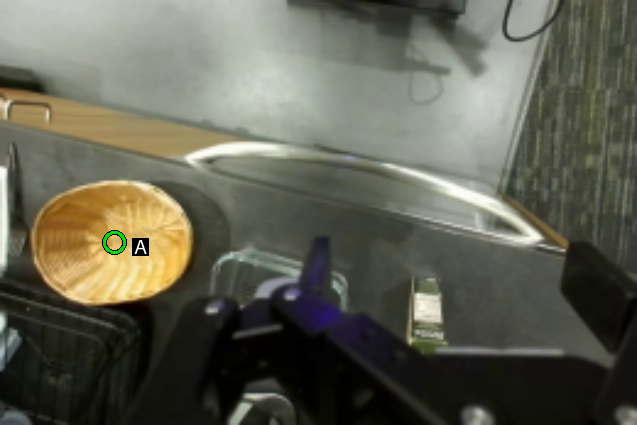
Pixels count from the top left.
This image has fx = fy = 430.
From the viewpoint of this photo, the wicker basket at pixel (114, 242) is 622 mm away.
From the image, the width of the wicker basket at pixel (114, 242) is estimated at 163 mm.
